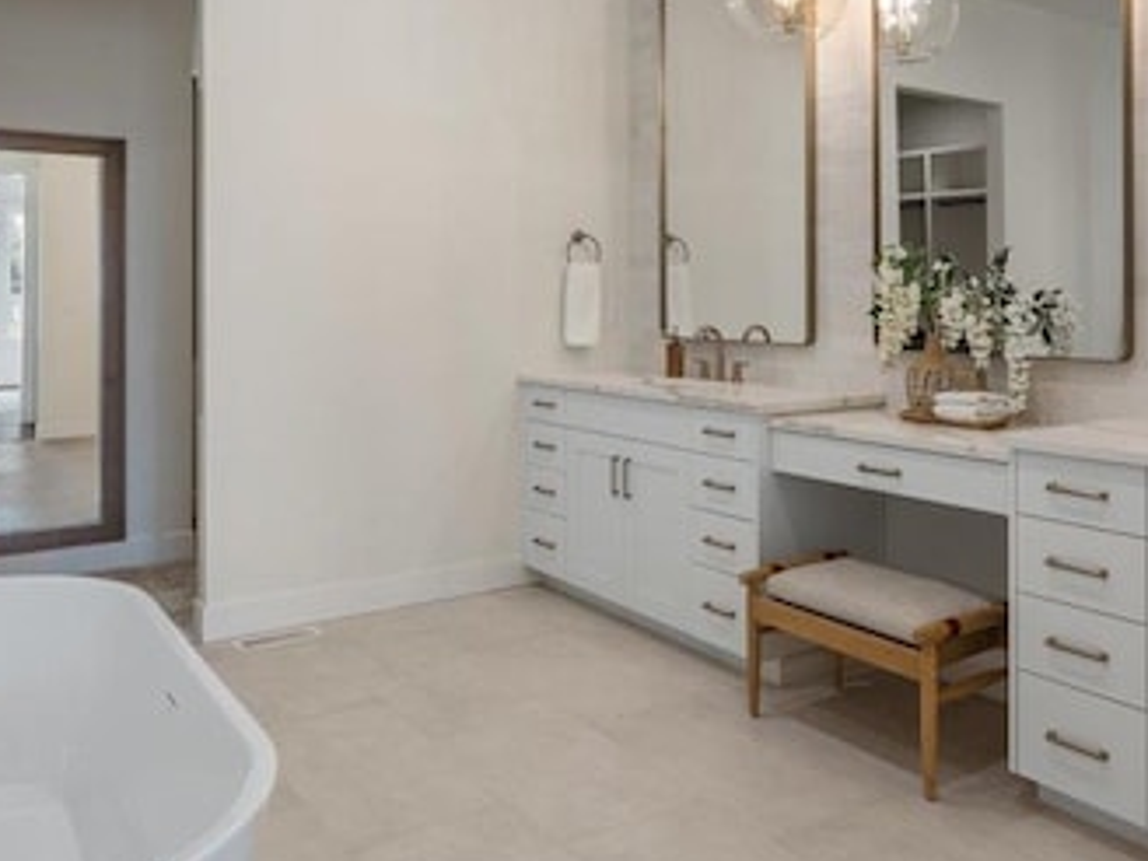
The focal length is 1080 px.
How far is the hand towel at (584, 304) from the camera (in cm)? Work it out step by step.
Opposite edges: (583, 260), (581, 348)
Actual span ≈ 39.6 cm
Span in pixels = √((583 - 581)² + (348 - 260)²) = 88 px
Distance = focal length · actual span / span in pixels = 1080 · 39.6 / 88 = 486.0 cm
